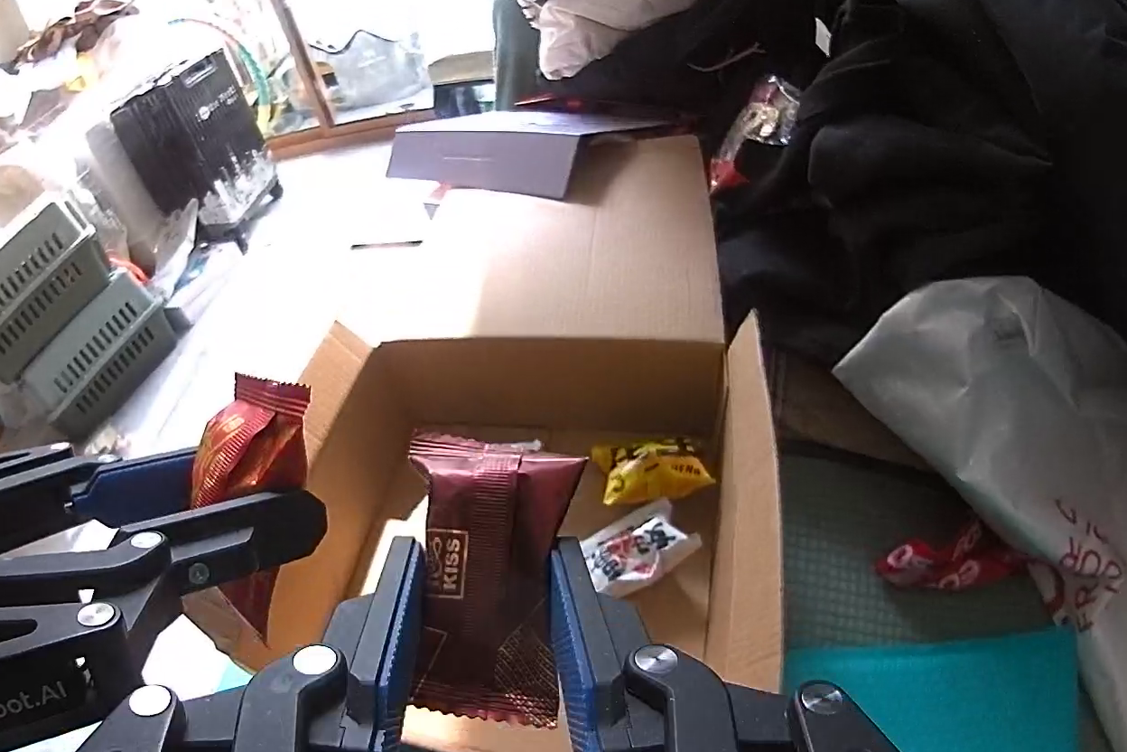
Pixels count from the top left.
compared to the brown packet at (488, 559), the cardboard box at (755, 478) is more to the right in this shot.
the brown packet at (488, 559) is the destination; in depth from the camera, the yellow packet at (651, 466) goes closer
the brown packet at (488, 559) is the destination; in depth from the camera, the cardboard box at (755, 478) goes closer
